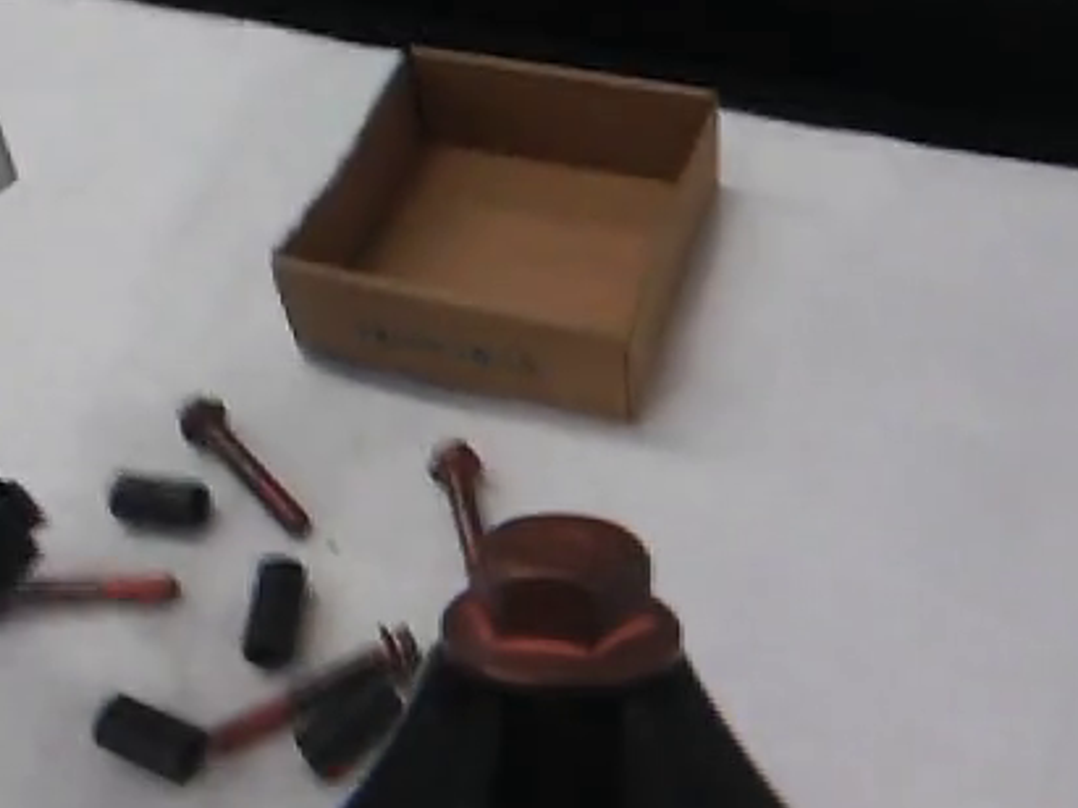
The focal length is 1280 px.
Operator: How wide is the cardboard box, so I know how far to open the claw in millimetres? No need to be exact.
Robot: Approximately 155 millimeters
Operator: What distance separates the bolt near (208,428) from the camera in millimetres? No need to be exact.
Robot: Approximately 505 millimeters
